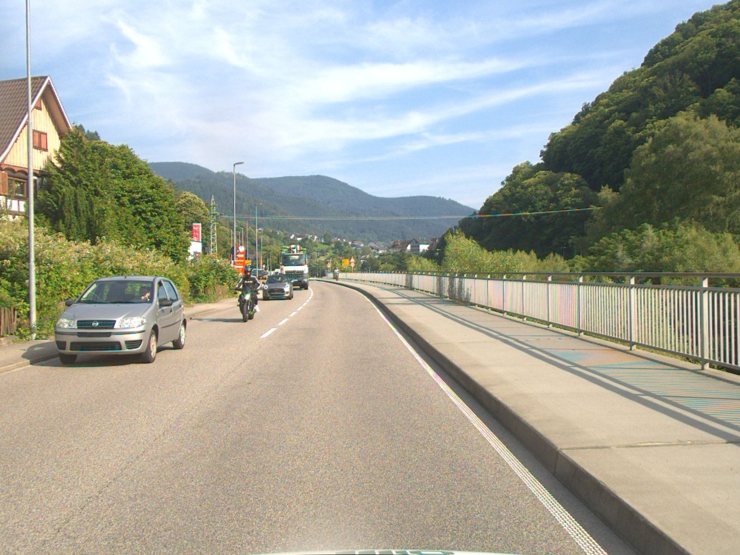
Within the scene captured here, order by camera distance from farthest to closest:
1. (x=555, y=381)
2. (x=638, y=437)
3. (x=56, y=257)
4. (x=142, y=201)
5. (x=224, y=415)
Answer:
1. (x=142, y=201)
2. (x=56, y=257)
3. (x=555, y=381)
4. (x=224, y=415)
5. (x=638, y=437)

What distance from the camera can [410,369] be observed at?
38.8 ft

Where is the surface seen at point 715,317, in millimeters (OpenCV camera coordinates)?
(4389, 489, 9582)

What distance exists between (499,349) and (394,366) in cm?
188

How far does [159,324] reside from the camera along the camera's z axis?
13.3 meters

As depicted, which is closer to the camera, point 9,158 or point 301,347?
point 301,347

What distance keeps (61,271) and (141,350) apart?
21.1 feet

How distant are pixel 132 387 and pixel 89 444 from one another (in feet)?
11.2

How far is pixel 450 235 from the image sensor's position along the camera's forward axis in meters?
35.9

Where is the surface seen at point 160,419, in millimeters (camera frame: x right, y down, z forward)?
(-2199, 1419, 7788)

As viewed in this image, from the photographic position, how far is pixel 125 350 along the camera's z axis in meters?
13.1

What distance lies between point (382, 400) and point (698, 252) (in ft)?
212

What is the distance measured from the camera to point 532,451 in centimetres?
647

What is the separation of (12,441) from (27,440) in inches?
5.7

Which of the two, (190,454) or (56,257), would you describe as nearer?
(190,454)

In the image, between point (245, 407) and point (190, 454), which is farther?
point (245, 407)

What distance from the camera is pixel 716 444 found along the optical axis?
226 inches

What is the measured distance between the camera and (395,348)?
1497 cm

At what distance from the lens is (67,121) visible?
41.1m

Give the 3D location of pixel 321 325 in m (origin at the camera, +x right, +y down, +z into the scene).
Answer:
(-1.40, 1.32, 21.60)

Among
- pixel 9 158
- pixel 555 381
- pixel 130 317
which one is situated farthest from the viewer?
pixel 9 158

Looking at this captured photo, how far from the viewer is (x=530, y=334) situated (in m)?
14.9

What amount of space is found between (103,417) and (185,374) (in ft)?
11.3
